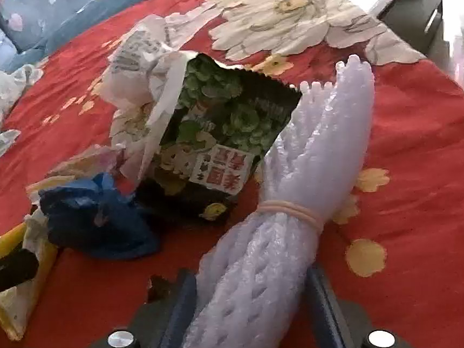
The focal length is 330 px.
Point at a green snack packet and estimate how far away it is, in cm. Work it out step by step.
Location: (230, 116)
Edges: (188, 218), (247, 70)
Apparent size = sqrt((247 - 188)^2 + (218 - 70)^2) = 159 px
True size ≈ 7.4 cm
Depth = focal length * true size / apparent size = 330 * 7.4 / 159 = 15.4 cm
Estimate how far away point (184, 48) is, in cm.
31.6
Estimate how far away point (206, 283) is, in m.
0.114
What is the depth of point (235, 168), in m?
0.149
